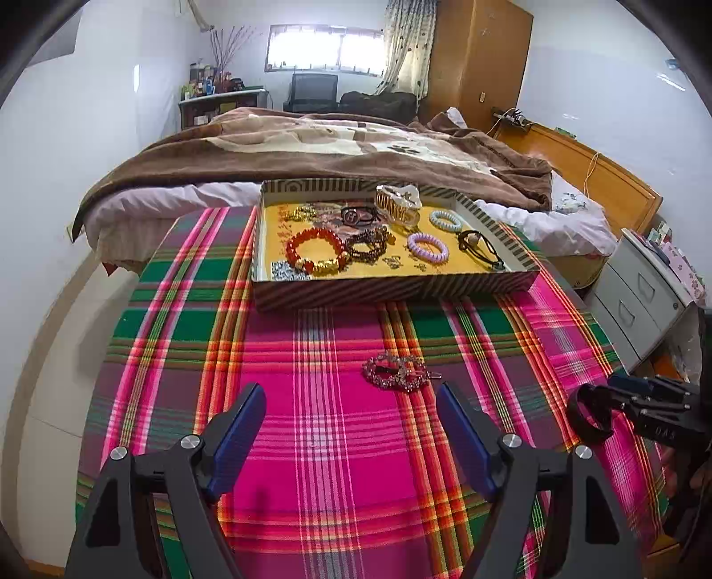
- the striped tray at pixel column 390, row 291 depth (cm): 23.9
- pixel column 464, row 492-pixel column 462, row 214 closer to camera: pixel column 464, row 492
- plaid cloth (x, y): column 333, row 467
- brown blanket position in the image: column 333, row 147
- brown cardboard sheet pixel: Not in this picture.
- lens-to-pixel column 313, row 264 distance (cm): 26.4
